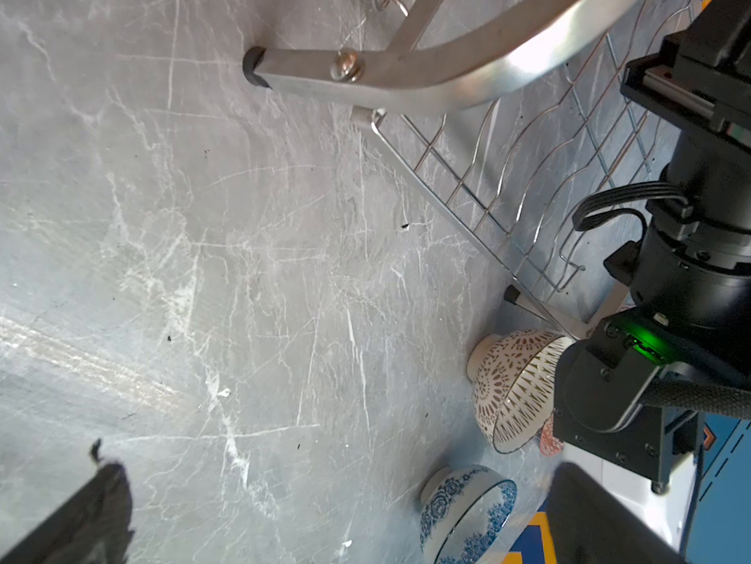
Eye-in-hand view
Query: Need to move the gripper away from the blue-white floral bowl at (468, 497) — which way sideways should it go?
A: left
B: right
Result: A
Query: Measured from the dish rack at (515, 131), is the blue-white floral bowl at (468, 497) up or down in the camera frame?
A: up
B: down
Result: B
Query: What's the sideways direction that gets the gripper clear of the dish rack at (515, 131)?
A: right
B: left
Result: B
